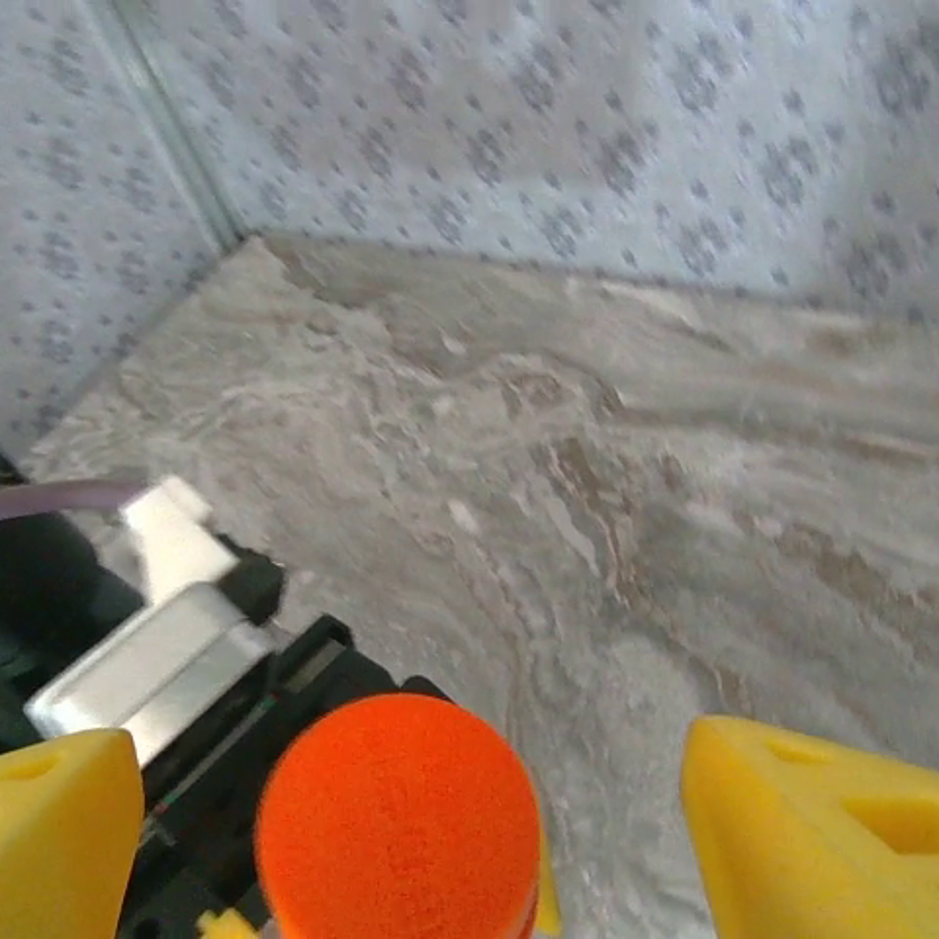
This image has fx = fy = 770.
Q: If I poke the right side of the marble, as seen in the image, does it move closer to the orange cap near 396,826?
A: Yes.
Q: Imagine looking back at the camera from the far side of the scene. Would the marble be on your right or left compared to the orange cap near 396,826?
A: Left.
Q: Of the statements the orange cap near 396,826 is nearer or the marble is nearer, regarding closeness to the lens, which one holds?
A: The orange cap is nearer.
Q: Which of the orange cap near 396,826 or the marble sits with a smaller gap to the image's lower border?
A: The orange cap.
